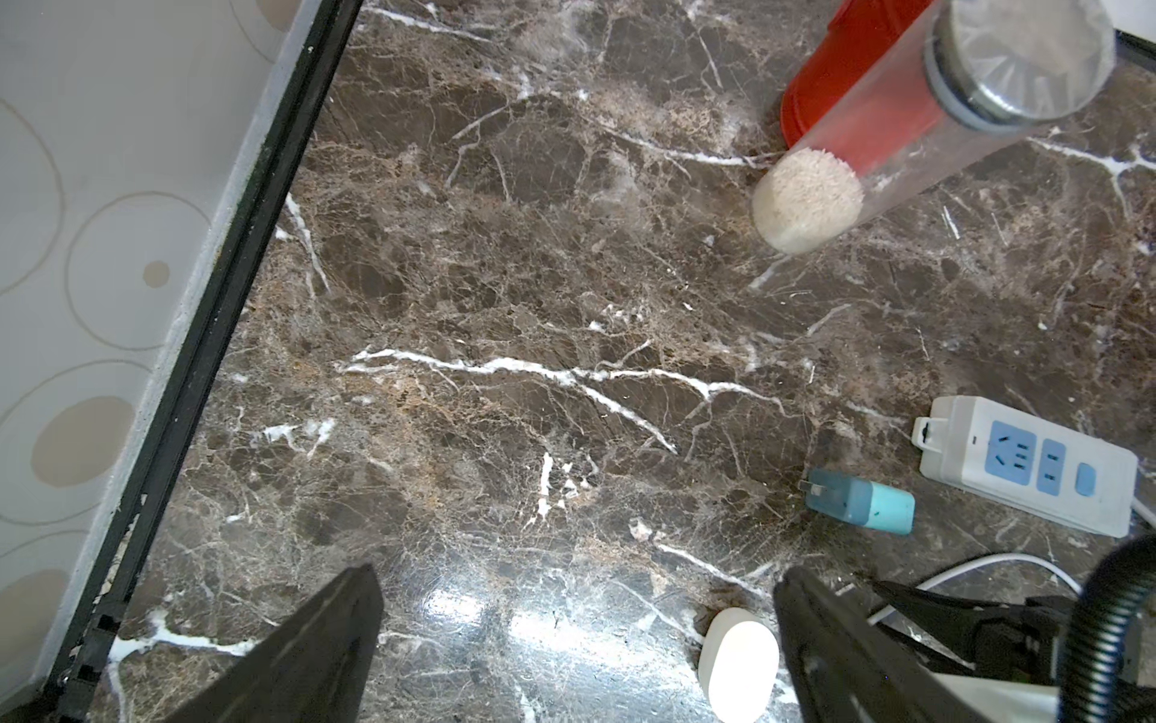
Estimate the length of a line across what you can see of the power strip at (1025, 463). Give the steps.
Physical size ~ 6.1 cm
Edge pixels: (1011, 506), (1041, 419)
Size in the image = sqrt((1041 - 1011)**2 + (506 - 419)**2) = 92 px
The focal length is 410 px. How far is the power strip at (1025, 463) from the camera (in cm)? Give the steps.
Distance = focal length * physical size / size in the image = 410 * 6.1 / 92 = 27.2 cm
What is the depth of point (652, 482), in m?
0.282
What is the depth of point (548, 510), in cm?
27.4
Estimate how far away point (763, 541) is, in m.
0.285
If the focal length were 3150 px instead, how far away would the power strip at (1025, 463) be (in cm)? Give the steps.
Distance = focal length * physical size / size in the image = 3150 * 6.1 / 92 = 208.9 cm
